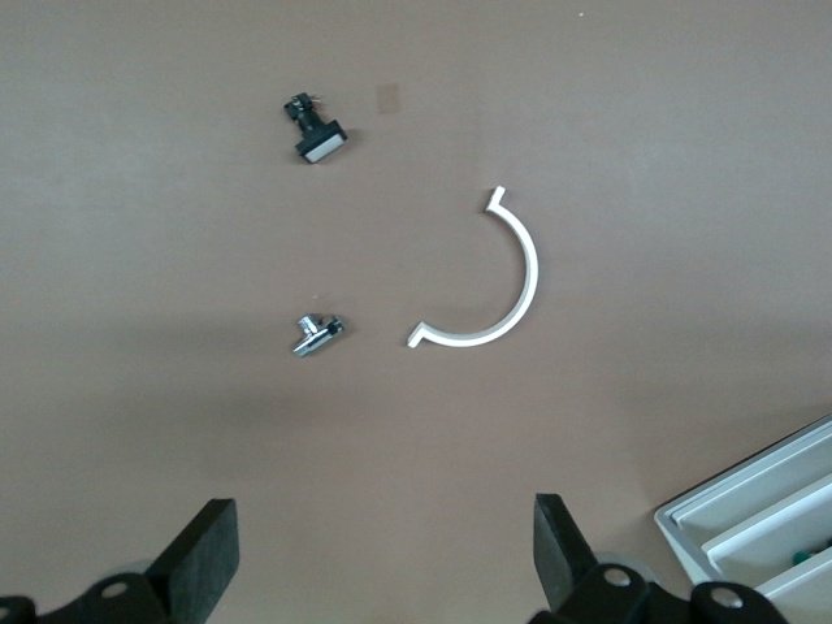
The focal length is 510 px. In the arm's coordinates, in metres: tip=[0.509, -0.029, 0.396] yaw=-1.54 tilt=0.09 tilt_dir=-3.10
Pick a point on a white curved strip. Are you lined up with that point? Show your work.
White curved strip: at (423, 332)
Where the gripper would land: (410, 308)
Gap right in the picture: about 0.013 m
Gap up in the picture: about -0.024 m
Picture right, in the arm's axes = (cos(yaw), sin(yaw)) = (cos(-1.54), sin(-1.54)) = (0.031, -1.000)
Picture up, in the arm's axes = (-sin(yaw), cos(yaw)) = (1.000, 0.031)
Move = gap right * picture right + gap up * picture up = 0.013 * (0.031, -1.000) + (-0.024) * (1.000, 0.031) = (-0.024, -0.014) m
Goal = tip + move = (0.509, -0.029) + (-0.024, -0.014) = (0.485, -0.043) m
Distance to move = sqrt((-0.024)^2 + (-0.014)^2) = 0.028 m
Lined up (within 0.02 m)? 0.028 >= 0.02, so no
